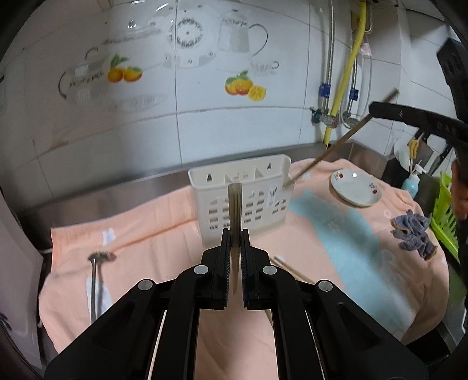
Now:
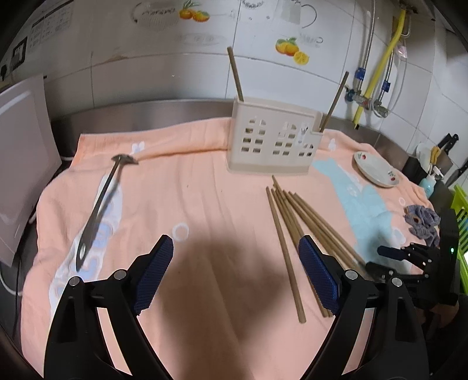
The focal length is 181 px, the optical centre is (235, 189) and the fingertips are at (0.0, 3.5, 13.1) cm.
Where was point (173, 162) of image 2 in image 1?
[147, 247]
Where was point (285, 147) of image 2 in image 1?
[255, 213]
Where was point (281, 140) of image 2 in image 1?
[250, 209]
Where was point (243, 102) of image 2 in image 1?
[199, 187]
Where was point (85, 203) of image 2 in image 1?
[81, 309]
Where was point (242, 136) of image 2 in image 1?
[207, 218]
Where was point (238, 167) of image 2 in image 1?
[212, 242]
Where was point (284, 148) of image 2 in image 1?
[255, 214]
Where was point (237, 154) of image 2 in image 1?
[207, 232]
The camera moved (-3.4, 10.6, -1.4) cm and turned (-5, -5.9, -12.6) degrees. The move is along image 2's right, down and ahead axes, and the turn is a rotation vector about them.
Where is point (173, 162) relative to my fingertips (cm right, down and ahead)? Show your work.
In image 1: (147, 247)
Lens distortion: too large to triangulate
Depth ≈ 34.8 cm
Right of the camera ≈ -12.5 cm
Down from the camera ≈ -5.4 cm
Offset = (right, down, depth) - fingertips = (-12.5, -5.4, 34.8) - (0.0, 3.5, 13.1) = (-12.5, -8.9, 21.7) cm
Would the fingertips close on that exact spot? no
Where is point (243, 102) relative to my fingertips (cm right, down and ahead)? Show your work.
In image 1: (199, 187)
Lens distortion: too large to triangulate
Depth ≈ 26.8 cm
Right of the camera ≈ 1.2 cm
Down from the camera ≈ -14.0 cm
Offset = (right, down, depth) - fingertips = (1.2, -14.0, 26.8) - (0.0, 3.5, 13.1) = (1.2, -17.5, 13.7) cm
Would the fingertips close on that exact spot? no
